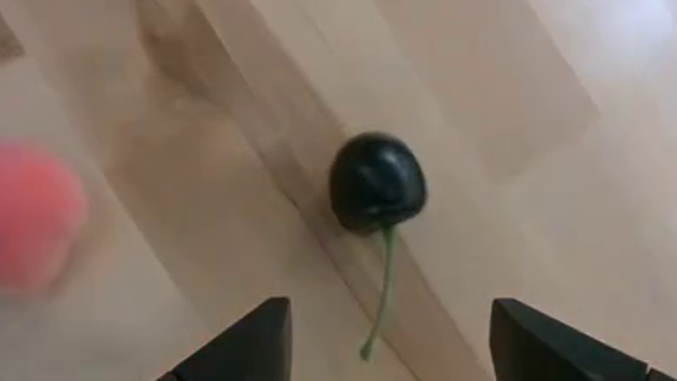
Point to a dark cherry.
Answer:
(x=376, y=178)
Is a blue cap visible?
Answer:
No.
